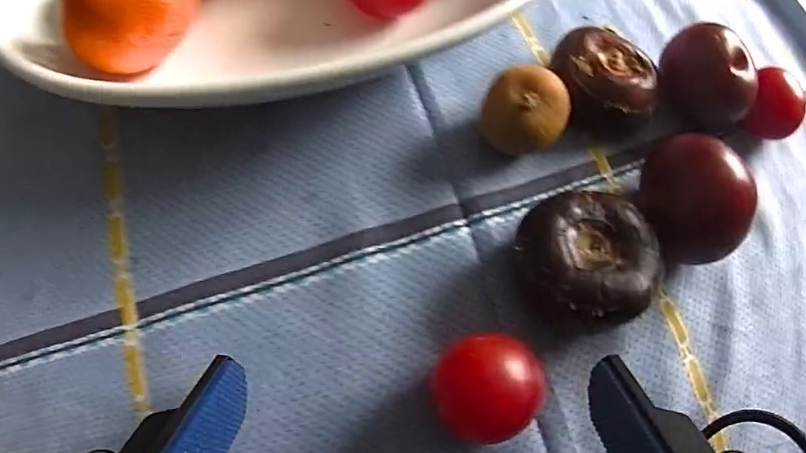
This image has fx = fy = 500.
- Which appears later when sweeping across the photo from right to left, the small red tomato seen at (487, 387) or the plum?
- the small red tomato
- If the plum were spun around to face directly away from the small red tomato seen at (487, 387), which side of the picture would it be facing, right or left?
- right
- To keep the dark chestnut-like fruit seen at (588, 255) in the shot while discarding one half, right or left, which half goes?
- left
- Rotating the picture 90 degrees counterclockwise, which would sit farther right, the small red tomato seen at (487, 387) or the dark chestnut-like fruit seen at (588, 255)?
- the small red tomato
